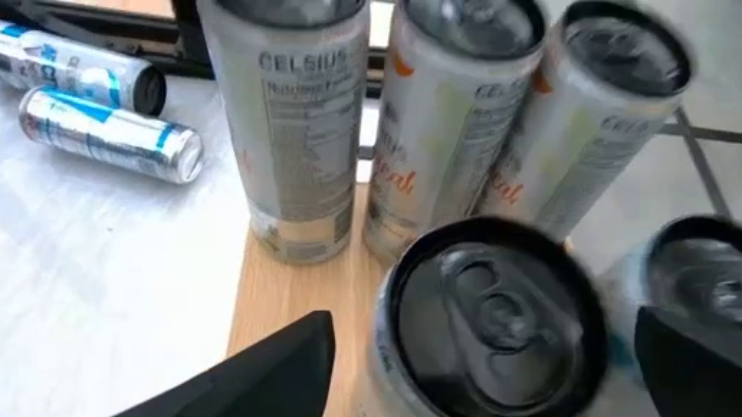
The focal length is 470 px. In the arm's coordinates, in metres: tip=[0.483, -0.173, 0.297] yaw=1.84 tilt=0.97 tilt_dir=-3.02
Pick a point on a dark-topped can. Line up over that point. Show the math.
Dark-topped can: at (488, 322)
Going straight down, the gripper lands at: (482, 336)
Error right in the image: about -0.001 m
Error up in the image: about 0.001 m
Image right, in the arm's axes = (cos(yaw), sin(yaw)) = (cos(1.84), sin(1.84)) = (-0.266, 0.964)
Image up, in the arm's axes = (-sin(yaw), cos(yaw)) = (-0.964, -0.266)
Move = error right * image right + error up * image up = -0.001 * (-0.266, 0.964) + 0.001 * (-0.964, -0.266) = (-0.001, -0.001) m
Target = tip + move = (0.483, -0.173) + (-0.001, -0.001) = (0.482, -0.174) m
Distance to move = sqrt((-0.001)^2 + (-0.001)^2) = 0.001 m
Lined up before the move (within 0.02 m)? 0.001 < 0.02, so yes
